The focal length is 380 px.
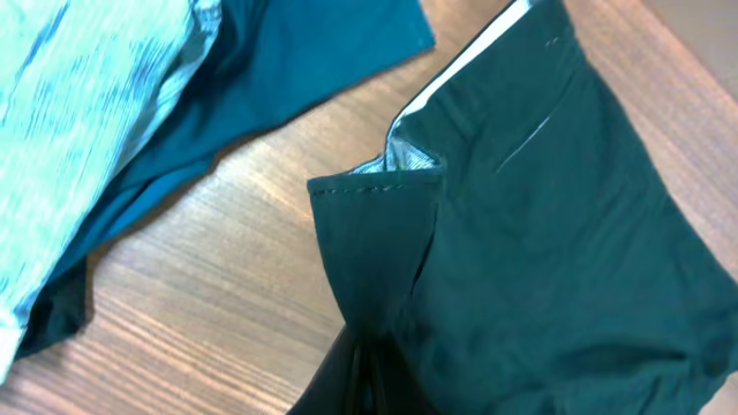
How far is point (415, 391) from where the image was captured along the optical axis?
0.201ft

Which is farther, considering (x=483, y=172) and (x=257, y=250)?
(x=483, y=172)

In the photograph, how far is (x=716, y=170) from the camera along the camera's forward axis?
431 millimetres

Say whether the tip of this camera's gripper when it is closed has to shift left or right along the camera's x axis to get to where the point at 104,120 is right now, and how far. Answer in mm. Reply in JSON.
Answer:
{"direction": "left", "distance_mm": 153}

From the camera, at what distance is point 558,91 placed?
0.35 m

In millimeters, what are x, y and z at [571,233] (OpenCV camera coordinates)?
(201, 25, 371)

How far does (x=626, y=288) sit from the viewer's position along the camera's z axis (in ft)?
1.29

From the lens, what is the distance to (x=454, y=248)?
0.34 m

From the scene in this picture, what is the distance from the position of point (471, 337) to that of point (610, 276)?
0.535 ft

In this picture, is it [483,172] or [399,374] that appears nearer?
[399,374]

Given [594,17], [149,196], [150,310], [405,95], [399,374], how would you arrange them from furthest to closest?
[594,17], [405,95], [150,310], [149,196], [399,374]

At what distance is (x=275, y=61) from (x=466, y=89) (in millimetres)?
164

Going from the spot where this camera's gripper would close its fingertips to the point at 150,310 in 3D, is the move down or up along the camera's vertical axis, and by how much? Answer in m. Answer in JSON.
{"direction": "down", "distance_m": 0.044}

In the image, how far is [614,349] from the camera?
1.297 ft

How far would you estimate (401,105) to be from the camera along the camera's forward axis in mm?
326

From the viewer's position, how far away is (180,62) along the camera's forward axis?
0.746 ft

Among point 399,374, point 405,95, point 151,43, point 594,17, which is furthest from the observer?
point 594,17

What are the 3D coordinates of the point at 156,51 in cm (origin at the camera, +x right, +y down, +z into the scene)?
(-12.2, -9.0, 21.2)

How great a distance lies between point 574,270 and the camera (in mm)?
377

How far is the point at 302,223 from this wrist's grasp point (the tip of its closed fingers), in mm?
220

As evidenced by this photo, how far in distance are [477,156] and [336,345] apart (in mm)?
285

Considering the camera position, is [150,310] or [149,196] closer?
[149,196]

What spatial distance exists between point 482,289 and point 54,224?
1.101ft

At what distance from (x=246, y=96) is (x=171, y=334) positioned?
0.625ft

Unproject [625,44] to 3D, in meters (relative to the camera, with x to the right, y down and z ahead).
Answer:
(0.268, -0.172, 0.387)

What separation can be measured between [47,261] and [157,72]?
0.442ft

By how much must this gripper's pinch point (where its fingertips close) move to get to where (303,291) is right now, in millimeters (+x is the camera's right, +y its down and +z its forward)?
(-54, 35, 215)
